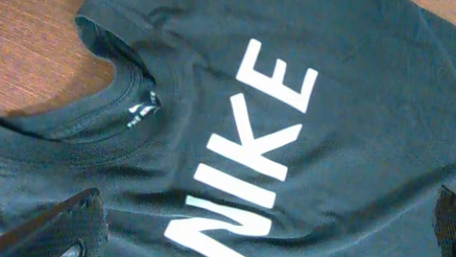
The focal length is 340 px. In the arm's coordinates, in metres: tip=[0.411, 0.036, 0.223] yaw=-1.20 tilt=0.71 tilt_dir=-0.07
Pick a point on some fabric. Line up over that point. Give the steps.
Fabric: pixel (303, 101)
Going straight down, the gripper lands at: (183, 164)
Gap right in the image ≈ 0.120 m
Gap up in the image ≈ 0.063 m
Image right, in the arm's axes = (cos(yaw), sin(yaw)) = (cos(-1.20), sin(-1.20)) = (0.362, -0.932)
Image up, in the arm's axes = (-sin(yaw), cos(yaw)) = (0.932, 0.362)
Move = gap right × image right + gap up × image up = 0.120 × (0.362, -0.932) + 0.063 × (0.932, 0.362) = (0.102, -0.089) m
New position = tip + move = (0.411, 0.036) + (0.102, -0.089) = (0.513, -0.053) m
Distance to move = √(0.102² + (-0.089)²) = 0.135 m
Lined up to begin with (within 0.02 m)? 0.135 ≥ 0.02, so no
